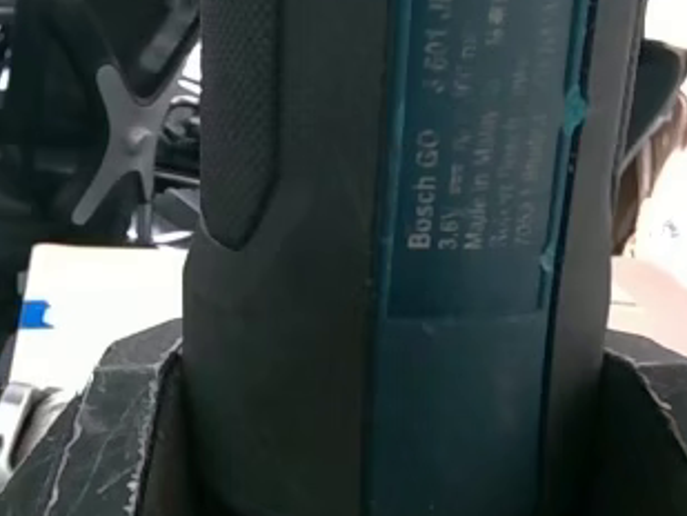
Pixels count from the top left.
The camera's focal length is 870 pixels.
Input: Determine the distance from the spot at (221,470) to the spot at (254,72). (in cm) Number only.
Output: 3.4
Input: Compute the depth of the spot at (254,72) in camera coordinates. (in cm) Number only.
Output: 6.2
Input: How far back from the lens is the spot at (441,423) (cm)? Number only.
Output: 6.6
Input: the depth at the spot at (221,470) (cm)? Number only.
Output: 7.4
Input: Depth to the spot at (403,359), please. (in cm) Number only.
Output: 6.4
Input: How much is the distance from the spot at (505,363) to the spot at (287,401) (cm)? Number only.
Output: 1.7
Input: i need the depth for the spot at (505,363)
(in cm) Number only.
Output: 6.6
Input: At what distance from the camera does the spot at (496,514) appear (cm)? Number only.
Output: 7.1
